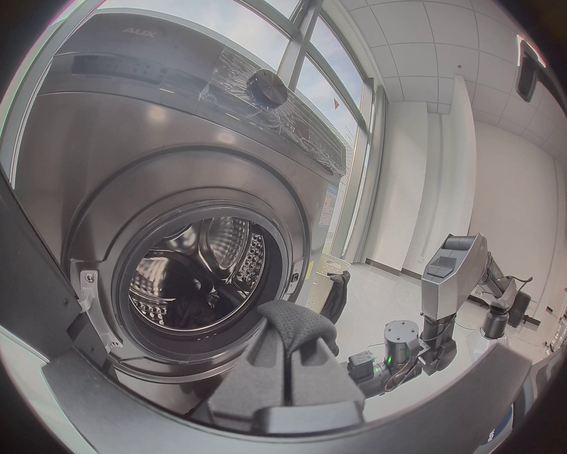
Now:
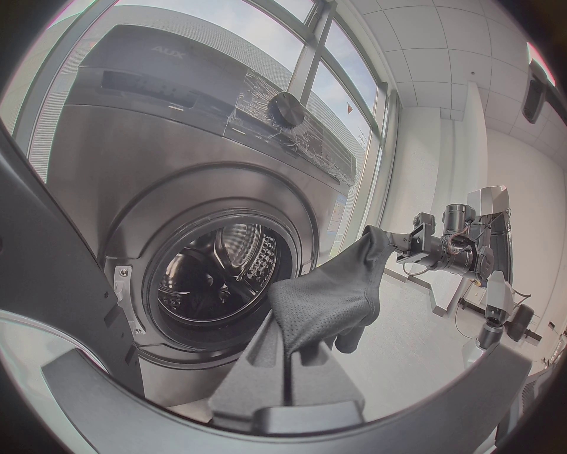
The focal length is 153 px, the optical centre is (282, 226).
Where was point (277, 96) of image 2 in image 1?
[257, 74]
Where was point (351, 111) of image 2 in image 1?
[338, 107]
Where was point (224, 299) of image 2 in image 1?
[214, 304]
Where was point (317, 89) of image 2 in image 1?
[302, 88]
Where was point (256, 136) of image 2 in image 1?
[234, 115]
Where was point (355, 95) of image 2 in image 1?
[342, 91]
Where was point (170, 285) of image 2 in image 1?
[156, 293]
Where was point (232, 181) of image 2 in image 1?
[207, 167]
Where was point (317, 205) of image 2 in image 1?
[307, 196]
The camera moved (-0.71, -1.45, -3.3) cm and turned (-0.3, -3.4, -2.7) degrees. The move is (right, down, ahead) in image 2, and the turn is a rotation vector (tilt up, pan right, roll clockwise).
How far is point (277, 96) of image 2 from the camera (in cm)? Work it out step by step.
Same point in image 1: (257, 74)
Lens distortion: too large to triangulate
Depth: about 18.5 cm
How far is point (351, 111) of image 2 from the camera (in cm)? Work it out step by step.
Same point in image 1: (338, 107)
Lens distortion: too large to triangulate
Depth: about 134.2 cm
